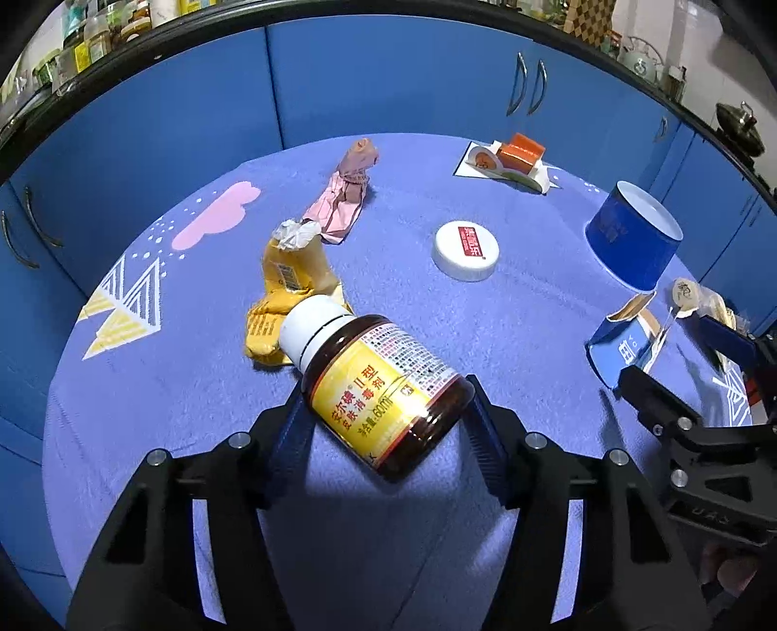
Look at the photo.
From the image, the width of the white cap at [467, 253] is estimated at 3.7 centimeters.
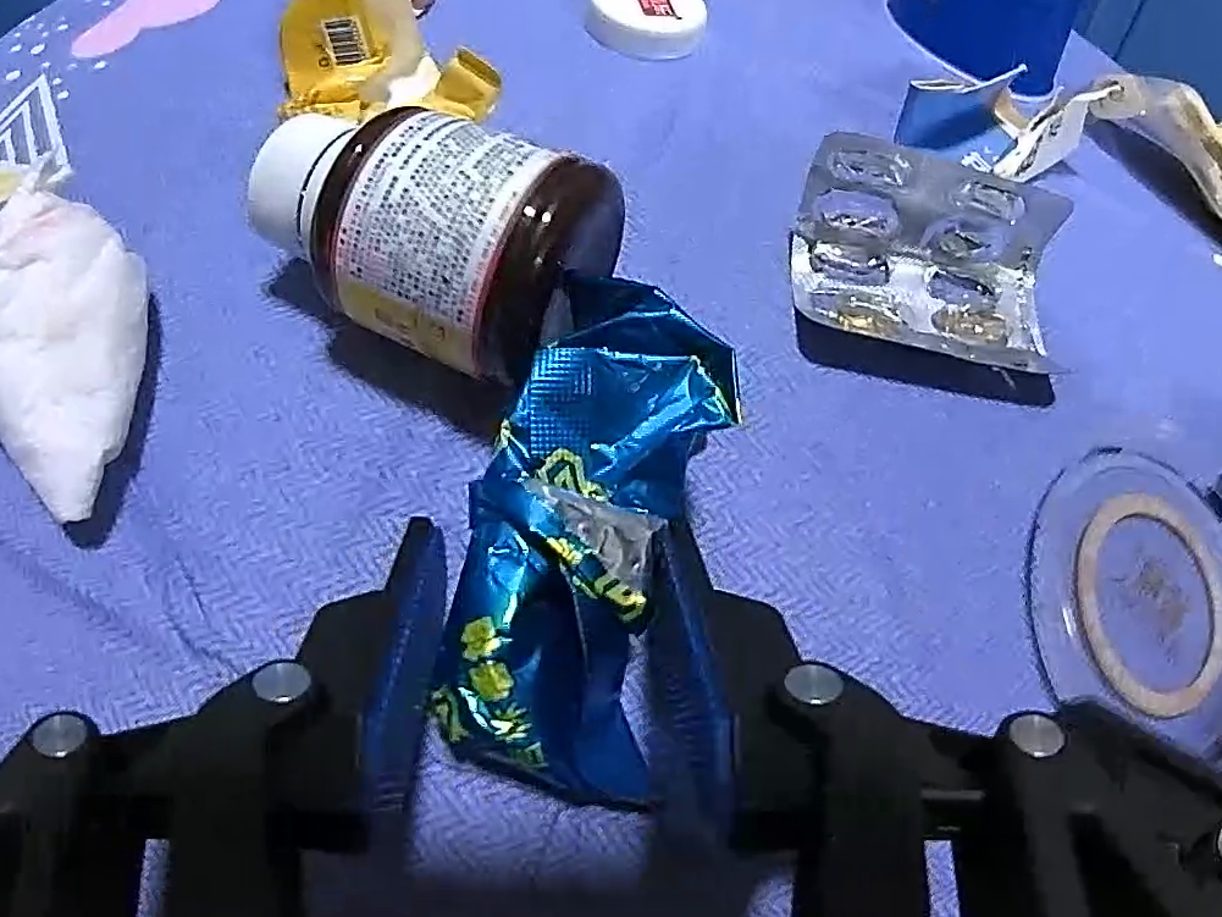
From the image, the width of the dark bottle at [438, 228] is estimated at 4.1 centimeters.
